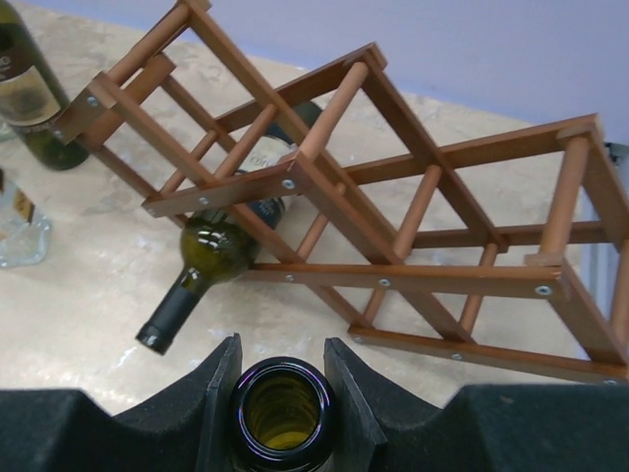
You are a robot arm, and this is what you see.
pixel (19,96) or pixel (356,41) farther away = Pixel (356,41).
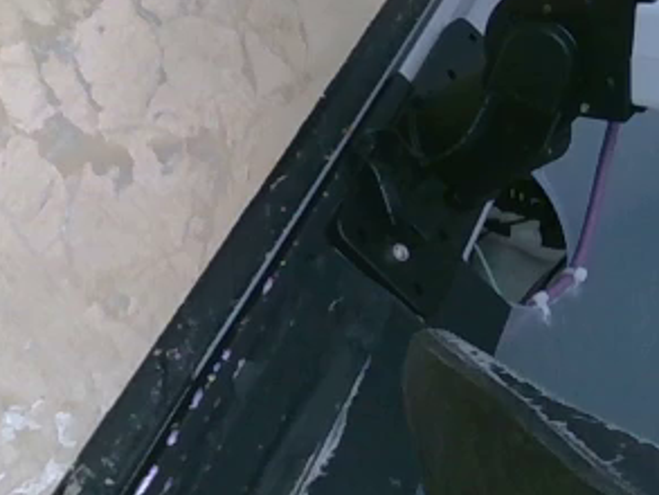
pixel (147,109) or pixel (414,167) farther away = Pixel (414,167).
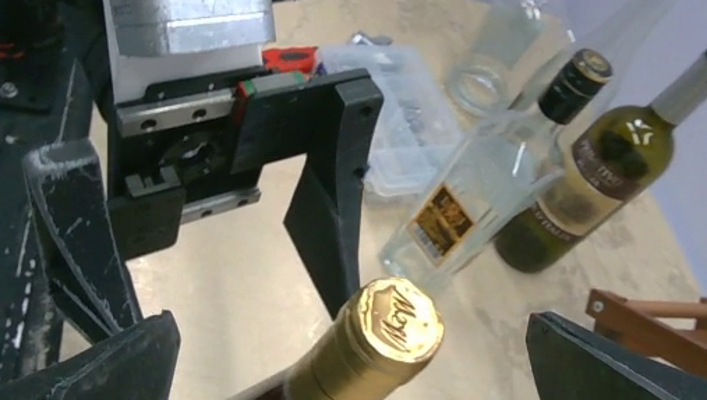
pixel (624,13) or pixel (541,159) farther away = Pixel (624,13).
